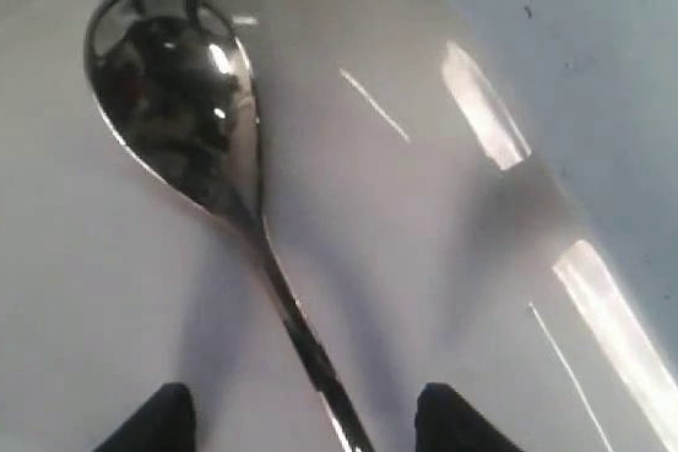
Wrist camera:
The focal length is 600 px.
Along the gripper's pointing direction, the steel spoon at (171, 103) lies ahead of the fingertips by 1.5 centimetres.
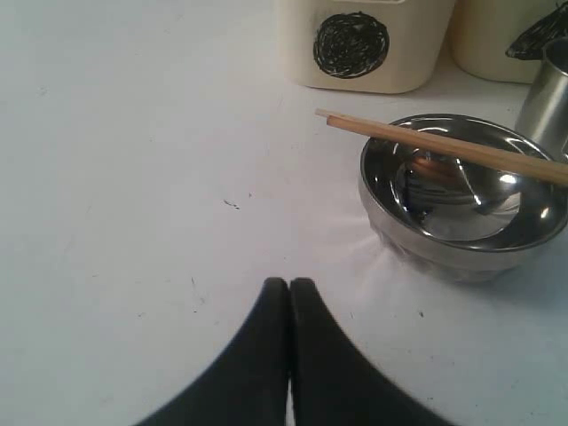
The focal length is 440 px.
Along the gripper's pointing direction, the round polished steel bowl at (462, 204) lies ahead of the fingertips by 15.3 centimetres.
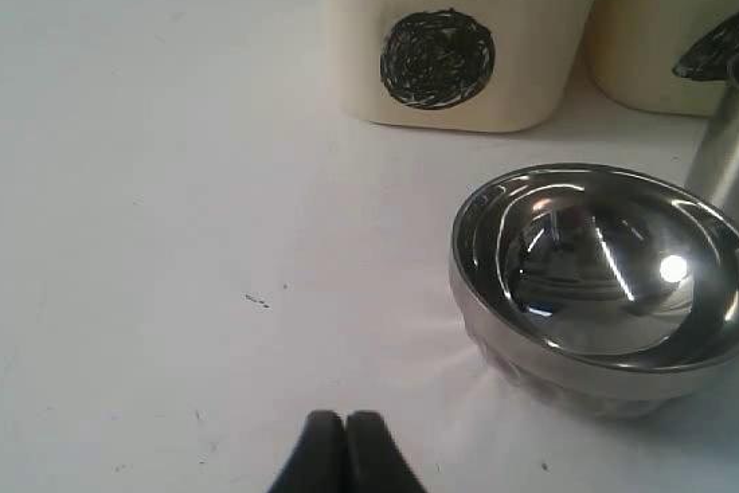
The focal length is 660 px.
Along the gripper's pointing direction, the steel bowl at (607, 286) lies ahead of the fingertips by 15.6 centimetres.
